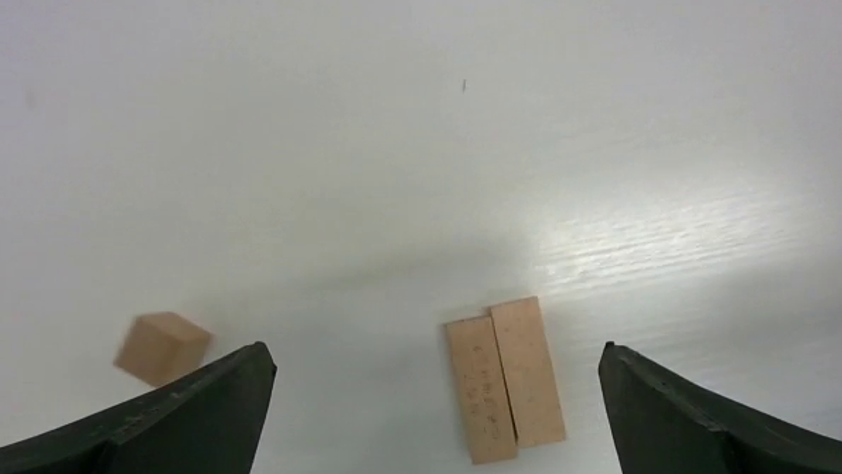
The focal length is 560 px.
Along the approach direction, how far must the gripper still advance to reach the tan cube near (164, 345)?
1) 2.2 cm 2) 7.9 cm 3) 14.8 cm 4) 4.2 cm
2

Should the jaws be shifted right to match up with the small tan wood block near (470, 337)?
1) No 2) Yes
2

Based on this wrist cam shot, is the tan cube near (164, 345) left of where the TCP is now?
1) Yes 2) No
1

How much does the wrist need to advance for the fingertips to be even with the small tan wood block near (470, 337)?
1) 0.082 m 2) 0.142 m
1

